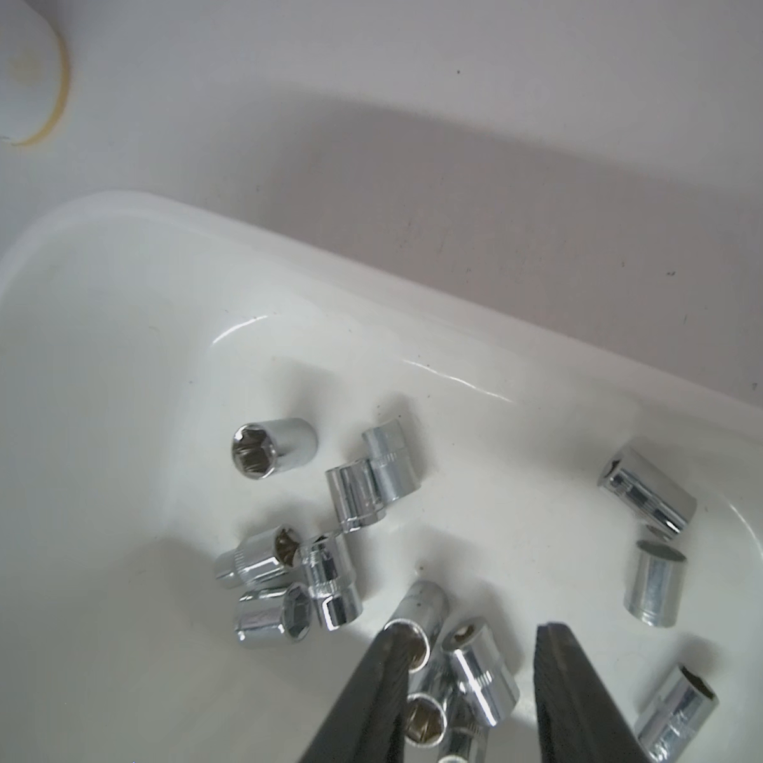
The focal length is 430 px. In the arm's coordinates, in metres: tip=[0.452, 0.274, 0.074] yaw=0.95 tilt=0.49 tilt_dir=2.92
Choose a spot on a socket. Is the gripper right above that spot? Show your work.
Socket: pixel (482, 673)
Going straight down, the gripper lands at: (479, 547)
Gap right in the picture ≈ 0.002 m
Gap up in the picture ≈ -0.035 m
Picture right, in the arm's axes = (cos(yaw), sin(yaw)) = (cos(0.95), sin(0.95)) = (0.582, 0.813)
Picture up, in the arm's axes = (-sin(yaw), cos(yaw)) = (-0.813, 0.582)
Move = gap right × picture right + gap up × picture up = 0.002 × (0.582, 0.813) + (-0.035) × (-0.813, 0.582) = (0.030, -0.019) m
Goal = tip + move = (0.452, 0.274) + (0.030, -0.019) = (0.482, 0.255) m
Distance to move = √(0.030² + (-0.019)²) = 0.036 m
Lined up (within 0.02 m)? 0.036 ≥ 0.02, so no
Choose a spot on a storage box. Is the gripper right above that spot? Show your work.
Storage box: pixel (0, 330)
Going straight down, the gripper lands at: (479, 547)
Gap right in the picture ≈ -0.125 m
Gap up in the picture ≈ 0.066 m
Picture right, in the arm's axes = (cos(yaw), sin(yaw)) = (cos(0.95), sin(0.95)) = (0.582, 0.813)
Picture up, in the arm's axes = (-sin(yaw), cos(yaw)) = (-0.813, 0.582)
Move = gap right × picture right + gap up × picture up = -0.125 × (0.582, 0.813) + 0.066 × (-0.813, 0.582) = (-0.126, -0.063) m
Goal = tip + move = (0.452, 0.274) + (-0.126, -0.063) = (0.326, 0.211) m
Distance to move = √((-0.126)² + (-0.063)²) = 0.141 m
Lined up (within 0.02 m)? 0.141 ≥ 0.02, so no
